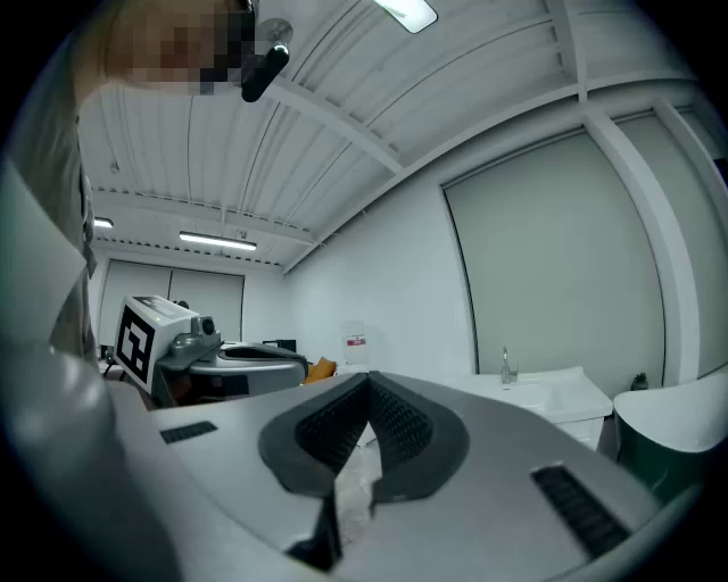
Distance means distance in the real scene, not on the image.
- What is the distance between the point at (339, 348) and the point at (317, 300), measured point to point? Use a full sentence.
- The straight-line distance between the point at (339, 348) and the point at (317, 300) is 1.02 m.
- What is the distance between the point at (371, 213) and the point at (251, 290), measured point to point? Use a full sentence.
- The straight-line distance between the point at (371, 213) and the point at (251, 290) is 3.55 m.
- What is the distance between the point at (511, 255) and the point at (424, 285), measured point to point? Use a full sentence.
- The straight-line distance between the point at (511, 255) and the point at (424, 285) is 0.75 m.
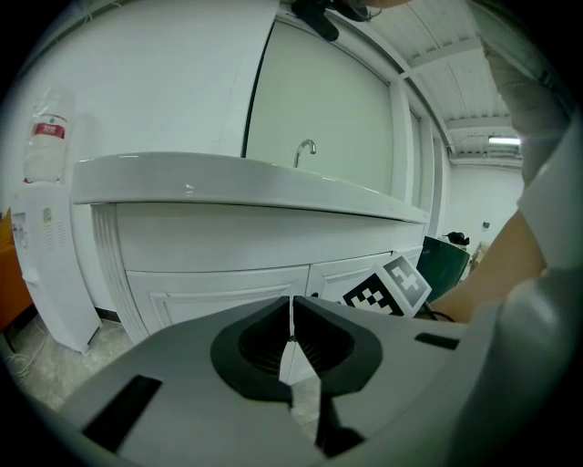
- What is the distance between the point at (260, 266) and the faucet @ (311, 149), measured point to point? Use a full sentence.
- The straight-line distance between the point at (260, 266) and the faucet @ (311, 149) is 0.51 m.
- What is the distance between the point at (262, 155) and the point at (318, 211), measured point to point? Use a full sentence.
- The straight-line distance between the point at (262, 155) and the point at (318, 211) is 0.72 m.
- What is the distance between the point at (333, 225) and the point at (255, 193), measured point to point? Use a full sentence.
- The straight-line distance between the point at (333, 225) and the point at (255, 193) is 0.14 m.
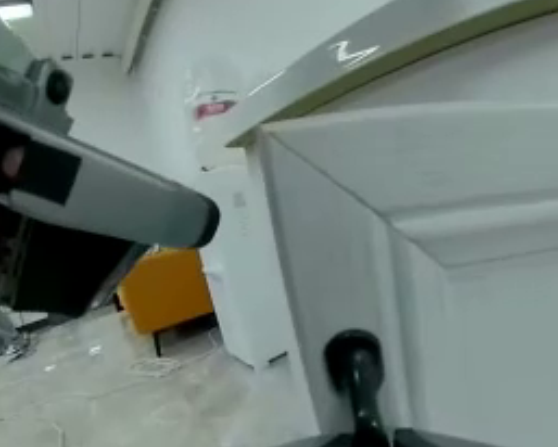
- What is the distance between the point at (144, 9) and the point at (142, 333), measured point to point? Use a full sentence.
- The straight-line distance between the point at (144, 9) and the point at (142, 333) is 2.92 m.
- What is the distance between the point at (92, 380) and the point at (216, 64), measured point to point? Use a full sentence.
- The straight-line distance between the point at (92, 380) and the point at (216, 64) is 1.73 m.
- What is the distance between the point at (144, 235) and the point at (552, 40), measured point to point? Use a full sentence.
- The straight-line distance between the point at (144, 235) and the point at (552, 40) is 0.27 m.
